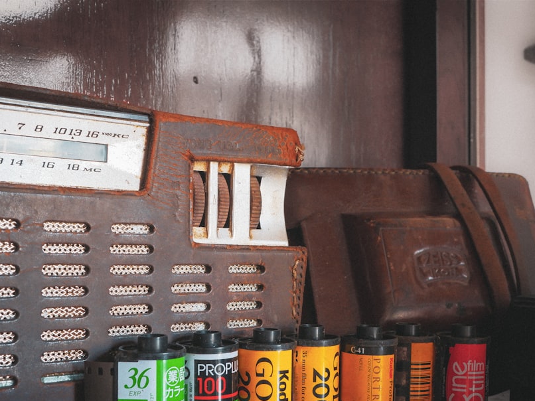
**Question:** Longest visible extent of the embossed zeiss ikon logo seen at (441, 265)? (in centimetres)
**Answer:** 2.9

**Question:** How long do you think the perforated metal grille seen at (64, 334) is? (in centimetres)
**Answer:** 1.9

**Question:** From the camera's point of view, which is nearer: the perforated metal grille seen at (64, 334) or the leather buckle strap seen at (477, 236)?
**Answer:** perforated metal grille

**Question:** Say the depth of the kodak portra film canister seen at (413, 377). (in centimetres)
**Answer:** 41.1

